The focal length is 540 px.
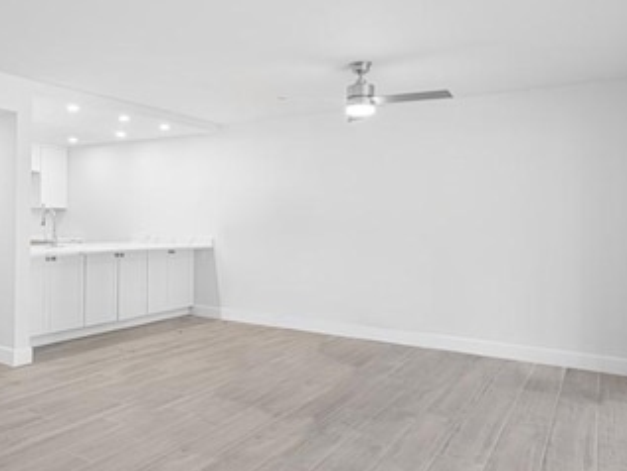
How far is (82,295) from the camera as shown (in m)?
5.42

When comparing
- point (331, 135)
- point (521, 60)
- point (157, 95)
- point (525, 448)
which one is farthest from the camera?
point (331, 135)

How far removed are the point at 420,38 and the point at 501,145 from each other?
2.11 metres

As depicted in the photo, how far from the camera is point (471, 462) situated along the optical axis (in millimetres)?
3182

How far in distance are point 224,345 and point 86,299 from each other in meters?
1.55

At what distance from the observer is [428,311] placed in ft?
19.2

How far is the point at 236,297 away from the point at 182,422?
3476 mm

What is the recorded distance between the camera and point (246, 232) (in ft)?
22.2

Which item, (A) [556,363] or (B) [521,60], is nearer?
(B) [521,60]

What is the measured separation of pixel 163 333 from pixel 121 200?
247cm

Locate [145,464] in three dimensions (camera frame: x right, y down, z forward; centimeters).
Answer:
(-91, 121, 281)

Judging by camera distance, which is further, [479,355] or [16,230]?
[479,355]

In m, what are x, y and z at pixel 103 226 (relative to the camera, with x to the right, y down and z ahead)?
(-3.15, -0.13, 7.65)

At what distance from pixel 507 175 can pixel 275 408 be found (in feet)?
10.6

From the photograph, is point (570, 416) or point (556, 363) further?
point (556, 363)

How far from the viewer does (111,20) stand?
3.19 metres

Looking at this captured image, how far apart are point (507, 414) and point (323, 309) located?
2.66m

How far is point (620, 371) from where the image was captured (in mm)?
5167

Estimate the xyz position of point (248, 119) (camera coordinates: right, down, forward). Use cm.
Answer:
(-85, -145, 663)

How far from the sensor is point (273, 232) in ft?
21.7

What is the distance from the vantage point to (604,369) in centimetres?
522

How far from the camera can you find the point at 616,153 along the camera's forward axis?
5155mm

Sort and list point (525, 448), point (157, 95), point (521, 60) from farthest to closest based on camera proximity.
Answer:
point (157, 95)
point (521, 60)
point (525, 448)
